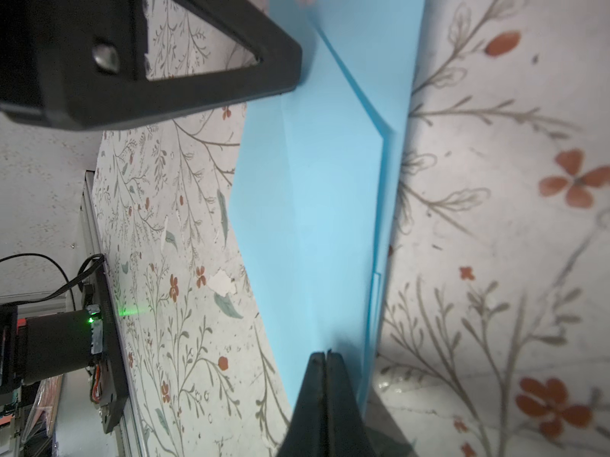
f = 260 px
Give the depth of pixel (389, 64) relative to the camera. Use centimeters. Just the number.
8.4
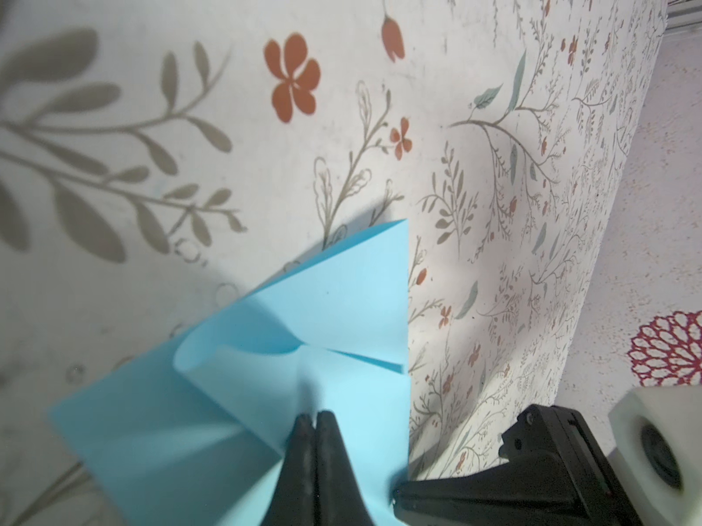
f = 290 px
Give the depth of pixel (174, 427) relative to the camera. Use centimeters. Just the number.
6.3
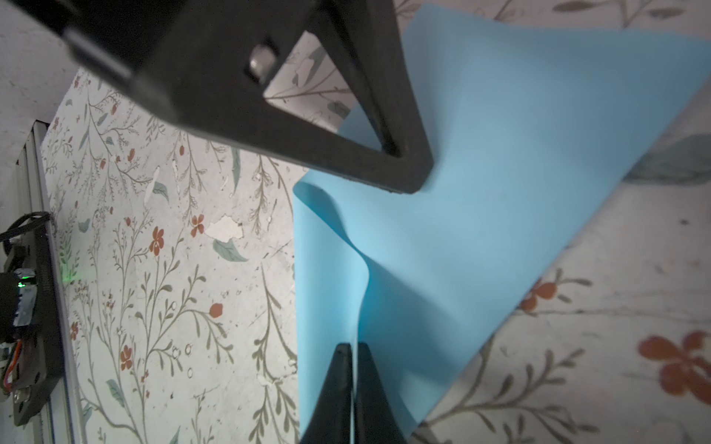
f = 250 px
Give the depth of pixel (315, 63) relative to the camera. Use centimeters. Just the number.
13.8
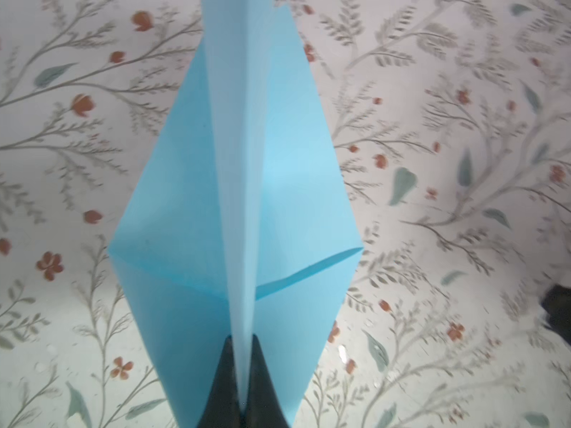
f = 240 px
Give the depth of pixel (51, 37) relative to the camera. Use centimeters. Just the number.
14.2
